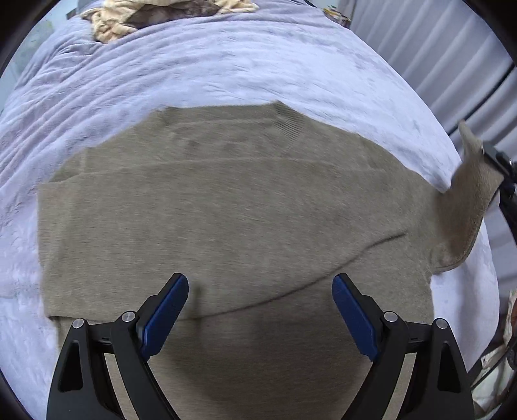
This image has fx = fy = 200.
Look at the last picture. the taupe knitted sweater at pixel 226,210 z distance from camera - 16.7 cm
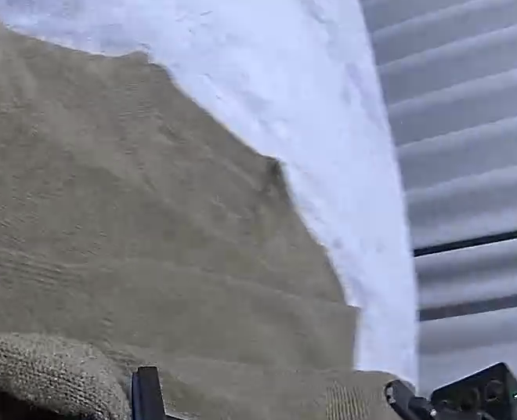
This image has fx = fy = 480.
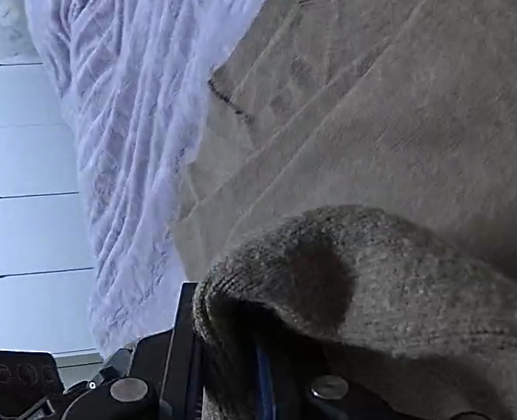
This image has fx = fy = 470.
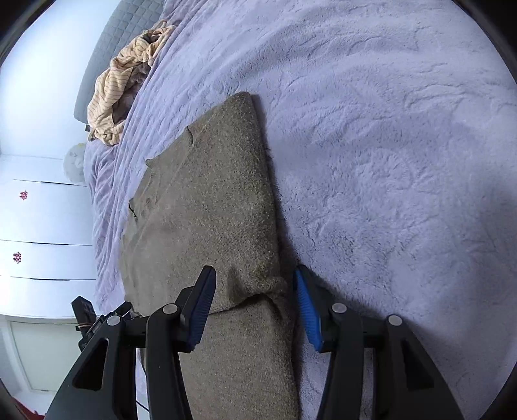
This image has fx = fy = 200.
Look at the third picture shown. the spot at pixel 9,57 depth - 218.0 cm
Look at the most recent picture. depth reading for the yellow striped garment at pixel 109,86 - 53.0 cm
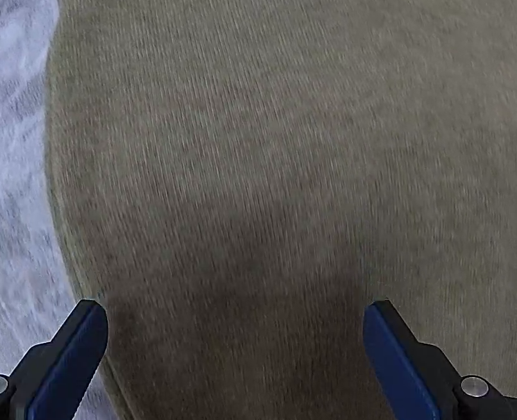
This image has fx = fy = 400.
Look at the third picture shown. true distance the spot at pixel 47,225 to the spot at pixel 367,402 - 229.8 cm
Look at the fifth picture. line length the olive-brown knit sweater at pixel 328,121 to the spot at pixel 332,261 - 5.8 cm
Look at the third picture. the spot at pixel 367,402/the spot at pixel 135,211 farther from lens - the spot at pixel 135,211
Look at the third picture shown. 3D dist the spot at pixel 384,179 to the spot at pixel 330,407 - 14.9 cm
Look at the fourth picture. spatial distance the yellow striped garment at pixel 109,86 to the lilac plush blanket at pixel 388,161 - 97.7 cm
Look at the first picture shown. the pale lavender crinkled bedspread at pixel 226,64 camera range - 24.8 cm
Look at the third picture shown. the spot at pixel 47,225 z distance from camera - 212.9 cm
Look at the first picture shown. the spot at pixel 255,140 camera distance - 19.6 cm
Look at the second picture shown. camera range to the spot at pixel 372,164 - 76.5 cm
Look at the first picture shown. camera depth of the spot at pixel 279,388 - 11.6 cm
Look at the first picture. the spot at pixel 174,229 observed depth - 15.5 cm
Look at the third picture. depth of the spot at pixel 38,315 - 198.3 cm
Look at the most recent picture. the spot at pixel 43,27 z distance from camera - 15.4 cm
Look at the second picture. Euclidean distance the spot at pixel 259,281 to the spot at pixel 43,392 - 25.7 cm
